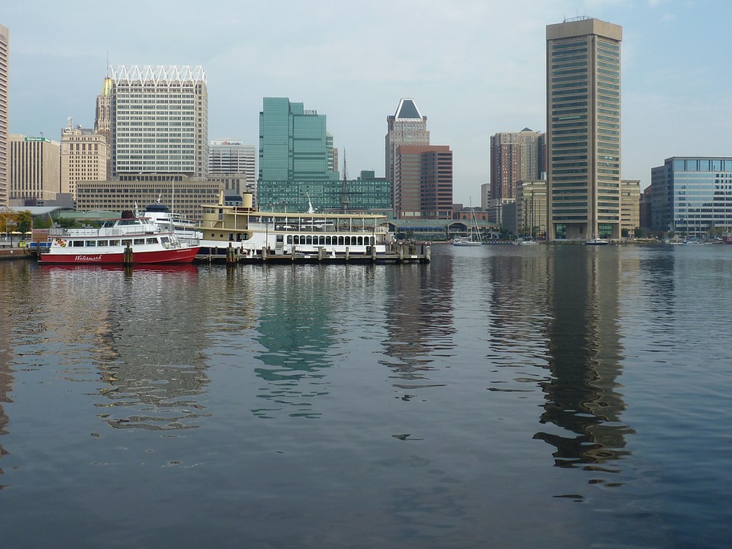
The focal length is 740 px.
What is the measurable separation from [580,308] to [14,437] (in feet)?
137

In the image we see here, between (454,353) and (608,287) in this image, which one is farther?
(608,287)

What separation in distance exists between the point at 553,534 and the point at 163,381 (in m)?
16.6

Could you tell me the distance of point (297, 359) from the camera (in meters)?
30.9

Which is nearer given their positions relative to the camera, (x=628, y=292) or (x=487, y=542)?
(x=487, y=542)

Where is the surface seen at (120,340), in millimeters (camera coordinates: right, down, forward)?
(-11744, 3141, 35636)

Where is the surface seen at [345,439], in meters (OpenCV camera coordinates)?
(-0.51, 4.20, 19.07)

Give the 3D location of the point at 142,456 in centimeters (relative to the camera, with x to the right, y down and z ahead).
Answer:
(-523, 425, 1755)

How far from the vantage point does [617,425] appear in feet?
66.9

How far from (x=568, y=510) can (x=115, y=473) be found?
954 centimetres

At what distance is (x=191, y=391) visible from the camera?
80.1 ft

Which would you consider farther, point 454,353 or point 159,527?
point 454,353

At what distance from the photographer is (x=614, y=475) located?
1625 cm

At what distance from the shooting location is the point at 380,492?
598 inches

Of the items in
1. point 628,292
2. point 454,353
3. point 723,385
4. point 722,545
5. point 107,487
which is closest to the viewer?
point 722,545

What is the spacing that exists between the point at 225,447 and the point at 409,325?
991 inches

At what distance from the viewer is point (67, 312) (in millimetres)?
48286

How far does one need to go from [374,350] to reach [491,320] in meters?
14.1

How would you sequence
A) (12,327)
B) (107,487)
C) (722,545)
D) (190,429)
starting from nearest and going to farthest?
(722,545) → (107,487) → (190,429) → (12,327)

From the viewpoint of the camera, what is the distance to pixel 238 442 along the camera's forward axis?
18730mm

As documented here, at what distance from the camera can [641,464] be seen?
17.1 metres

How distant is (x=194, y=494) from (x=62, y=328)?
28469 mm

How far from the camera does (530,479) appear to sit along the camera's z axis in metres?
16.0
